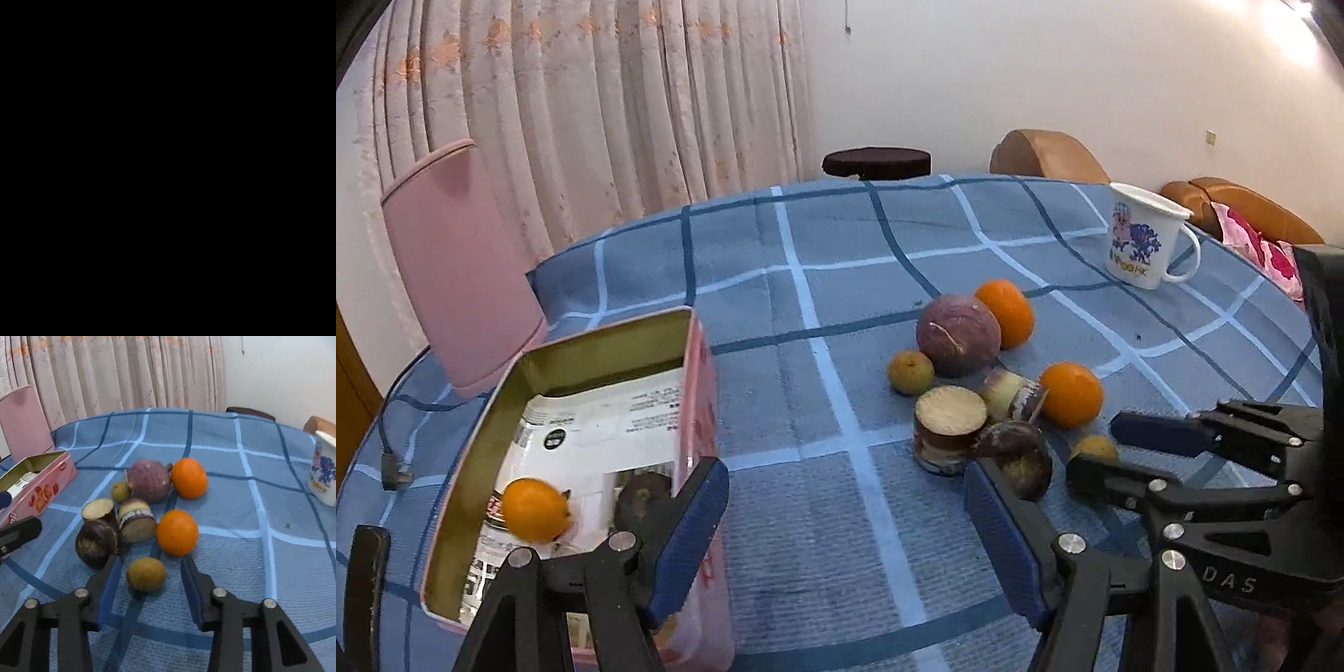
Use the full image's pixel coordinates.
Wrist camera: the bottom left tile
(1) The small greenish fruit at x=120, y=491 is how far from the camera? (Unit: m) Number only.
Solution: 0.196
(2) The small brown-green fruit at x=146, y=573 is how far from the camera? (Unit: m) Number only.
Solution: 0.117
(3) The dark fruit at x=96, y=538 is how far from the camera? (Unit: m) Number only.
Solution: 0.133
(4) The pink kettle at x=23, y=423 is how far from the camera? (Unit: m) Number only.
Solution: 0.317
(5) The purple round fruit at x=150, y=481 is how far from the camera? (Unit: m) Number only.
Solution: 0.173
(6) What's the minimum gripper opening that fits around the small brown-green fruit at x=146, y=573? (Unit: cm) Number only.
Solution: 3.0
